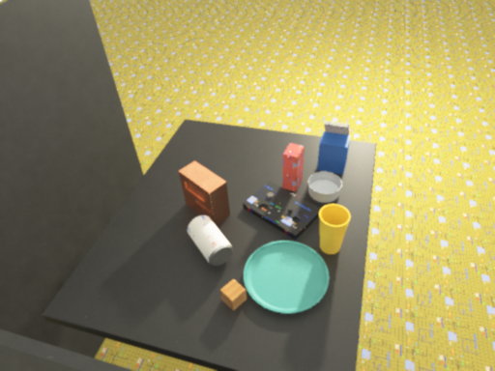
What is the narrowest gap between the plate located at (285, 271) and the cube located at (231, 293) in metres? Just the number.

0.008

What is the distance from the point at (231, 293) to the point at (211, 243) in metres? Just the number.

0.129

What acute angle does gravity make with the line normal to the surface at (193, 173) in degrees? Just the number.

1

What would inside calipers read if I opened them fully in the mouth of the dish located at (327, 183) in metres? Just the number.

0.090

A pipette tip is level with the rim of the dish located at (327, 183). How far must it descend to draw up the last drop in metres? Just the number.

0.029

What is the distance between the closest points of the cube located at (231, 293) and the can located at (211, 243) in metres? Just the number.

0.072

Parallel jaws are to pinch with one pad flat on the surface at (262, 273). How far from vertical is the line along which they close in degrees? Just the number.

0

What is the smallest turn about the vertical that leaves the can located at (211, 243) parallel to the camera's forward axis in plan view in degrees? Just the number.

30

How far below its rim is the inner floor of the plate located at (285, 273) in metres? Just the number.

0.012

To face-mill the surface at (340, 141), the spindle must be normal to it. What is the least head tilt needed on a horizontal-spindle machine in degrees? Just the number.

88

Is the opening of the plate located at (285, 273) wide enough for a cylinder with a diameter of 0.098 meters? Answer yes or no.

Yes

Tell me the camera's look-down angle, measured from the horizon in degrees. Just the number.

43

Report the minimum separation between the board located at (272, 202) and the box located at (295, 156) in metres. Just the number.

0.013

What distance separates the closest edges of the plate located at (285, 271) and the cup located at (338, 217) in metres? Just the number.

0.021

